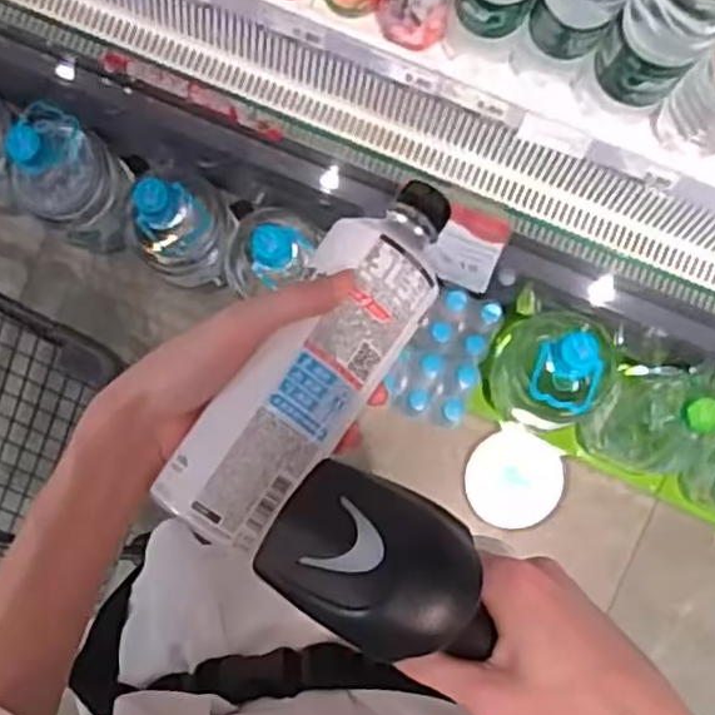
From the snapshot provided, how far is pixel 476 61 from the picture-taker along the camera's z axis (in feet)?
3.483

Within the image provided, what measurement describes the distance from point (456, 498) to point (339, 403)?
1.050 meters

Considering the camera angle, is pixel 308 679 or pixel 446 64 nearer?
pixel 308 679

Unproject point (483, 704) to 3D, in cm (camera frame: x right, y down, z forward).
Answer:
(5.4, 14.7, 31.7)

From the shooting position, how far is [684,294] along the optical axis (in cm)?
121.7

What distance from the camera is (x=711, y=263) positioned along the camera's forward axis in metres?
1.160

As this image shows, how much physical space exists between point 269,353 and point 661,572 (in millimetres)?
1212

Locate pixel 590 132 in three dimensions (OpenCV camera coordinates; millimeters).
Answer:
(294, -276, 1088)

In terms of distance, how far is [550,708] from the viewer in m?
0.307

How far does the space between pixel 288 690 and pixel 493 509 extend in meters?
1.061

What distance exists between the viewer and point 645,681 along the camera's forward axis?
31.0 centimetres

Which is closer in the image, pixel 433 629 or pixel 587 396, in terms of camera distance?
pixel 433 629

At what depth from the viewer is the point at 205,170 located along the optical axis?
1.343 meters

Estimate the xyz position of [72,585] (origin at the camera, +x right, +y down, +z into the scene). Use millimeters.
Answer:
(-143, 114, 375)

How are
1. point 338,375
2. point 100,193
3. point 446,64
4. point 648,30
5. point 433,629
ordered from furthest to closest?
point 100,193
point 446,64
point 648,30
point 338,375
point 433,629

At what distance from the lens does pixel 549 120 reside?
1068 mm

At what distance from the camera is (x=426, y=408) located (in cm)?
120.7

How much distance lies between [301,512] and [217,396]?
8.0 centimetres

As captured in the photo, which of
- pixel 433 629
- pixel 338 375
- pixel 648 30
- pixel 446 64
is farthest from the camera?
pixel 446 64

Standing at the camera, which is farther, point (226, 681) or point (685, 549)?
point (685, 549)

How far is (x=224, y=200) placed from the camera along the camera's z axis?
136.8 centimetres

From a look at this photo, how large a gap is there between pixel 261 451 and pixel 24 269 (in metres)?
1.212

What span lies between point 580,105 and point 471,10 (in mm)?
201
